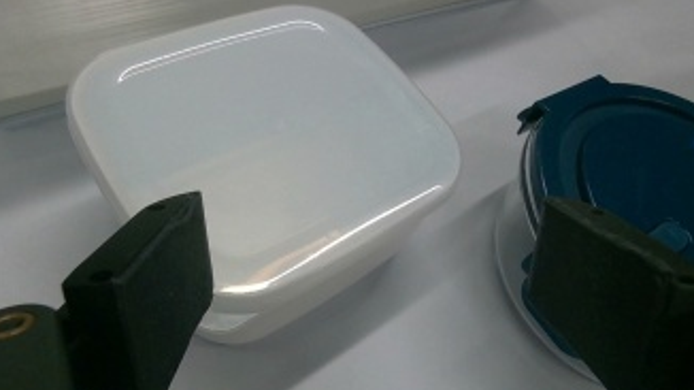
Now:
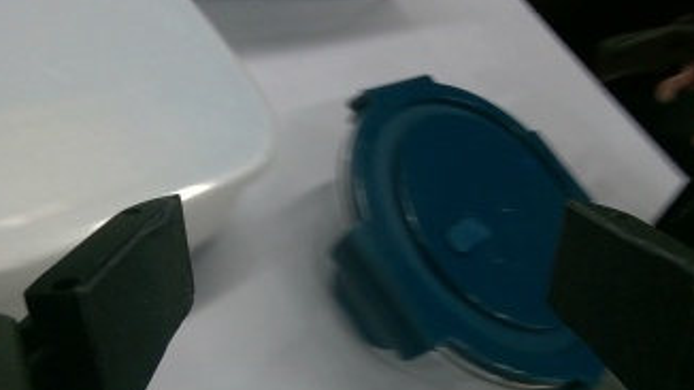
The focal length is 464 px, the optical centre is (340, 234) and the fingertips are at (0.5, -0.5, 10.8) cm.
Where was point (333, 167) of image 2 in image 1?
[514, 182]
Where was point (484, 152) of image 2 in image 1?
[676, 150]
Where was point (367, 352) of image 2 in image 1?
[551, 361]
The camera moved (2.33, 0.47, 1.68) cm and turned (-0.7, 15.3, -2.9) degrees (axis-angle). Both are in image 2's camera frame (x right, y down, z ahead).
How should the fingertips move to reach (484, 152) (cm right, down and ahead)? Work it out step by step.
Same point in image 1: (676, 150)
Lens distortion: small, but the point shifts too little to triangulate reliably
Depth: about 22.1 cm
Right of the camera = (x - centre x) * depth / focal length = (484 - 340) * 22.1 / 464 = 6.9 cm
Down from the camera = (y - centre y) * depth / focal length = (152 - 234) * 22.1 / 464 = -3.9 cm
Offset = (right, down, depth) - fingertips = (6.9, -3.9, 22.1) - (0.5, -0.5, 10.8) = (6.4, -3.4, 11.3) cm
Is that point where the fingertips would close? no
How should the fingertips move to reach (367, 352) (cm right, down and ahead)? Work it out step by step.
Same point in image 1: (551, 361)
Lens distortion: small
Without the rotation = (551, 361) rotated by (0.7, -15.3, 2.9) degrees = (409, 352)
Disparity in x = 409 - 367 = 42 px
Pixels from centre = 409 - 340 = 69 px
Depth = (focal length * move right - pixels from centre * move ahead) / disparity = (464 * 2.33 - 69 * 1.68) / 42 = (1081.12 - 115.92) / 42 = 965.2 / 42 = 23.0 cm
Right of the camera = (x - centre x) * depth / focal length = (367 - 340) * 23.0 / 464 = 1.3 cm
Down from the camera = (y - centre y) * depth / focal length = (352 - 234) * 23.0 / 464 = 5.8 cm
Offset = (right, down, depth) - fingertips = (1.3, 5.8, 23.0) - (0.5, -0.5, 10.8) = (0.8, 6.3, 12.2) cm
Is that point where the fingertips would close? no
